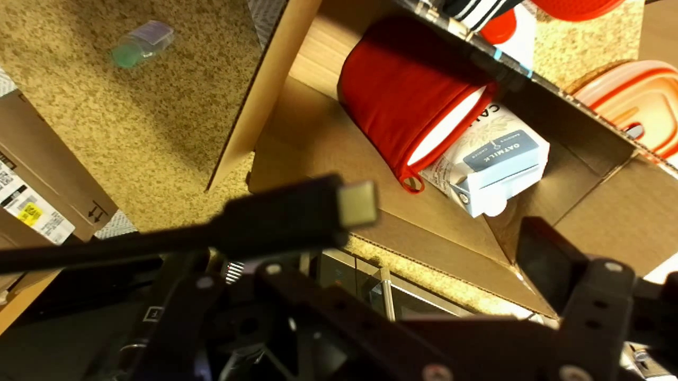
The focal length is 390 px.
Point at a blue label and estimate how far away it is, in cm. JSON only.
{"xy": [505, 147], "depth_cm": 41.3}
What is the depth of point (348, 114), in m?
0.541
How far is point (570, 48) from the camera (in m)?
0.534
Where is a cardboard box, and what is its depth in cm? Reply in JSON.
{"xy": [601, 196], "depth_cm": 38.1}
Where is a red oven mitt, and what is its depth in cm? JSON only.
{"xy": [415, 93], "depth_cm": 43.4}
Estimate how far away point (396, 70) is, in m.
0.456
